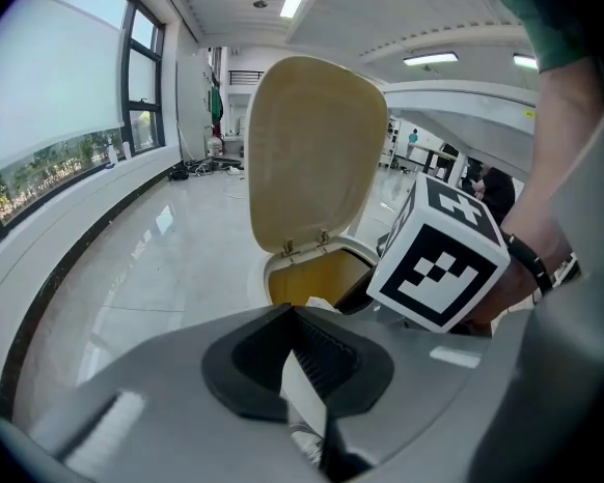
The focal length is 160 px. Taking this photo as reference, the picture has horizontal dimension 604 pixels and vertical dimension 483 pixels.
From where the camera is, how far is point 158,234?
76.6 cm

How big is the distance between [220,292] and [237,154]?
343.3 centimetres

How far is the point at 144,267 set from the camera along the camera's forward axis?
22.46 inches

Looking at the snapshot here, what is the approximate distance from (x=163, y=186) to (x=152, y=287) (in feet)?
5.123

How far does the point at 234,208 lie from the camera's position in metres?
1.126

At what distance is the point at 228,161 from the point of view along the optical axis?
6.550 ft

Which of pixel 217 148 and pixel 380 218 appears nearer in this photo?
pixel 380 218

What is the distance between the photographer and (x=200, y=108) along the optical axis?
5.379 ft

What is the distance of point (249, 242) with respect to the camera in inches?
33.97

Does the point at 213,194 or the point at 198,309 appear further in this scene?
the point at 213,194

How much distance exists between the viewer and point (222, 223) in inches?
37.92

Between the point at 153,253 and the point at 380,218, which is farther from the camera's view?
the point at 380,218

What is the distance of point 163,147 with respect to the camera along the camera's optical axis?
165.9 centimetres

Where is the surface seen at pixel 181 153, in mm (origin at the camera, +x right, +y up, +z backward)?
(-2063, 1492, -1991)

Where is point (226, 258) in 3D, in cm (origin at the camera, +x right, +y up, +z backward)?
(-37.8, -9.1, -73.6)

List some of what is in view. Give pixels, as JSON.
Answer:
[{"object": "pale scrap", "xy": [300, 388]}]

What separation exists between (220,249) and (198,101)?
8.512ft

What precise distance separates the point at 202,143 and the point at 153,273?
8.025 feet
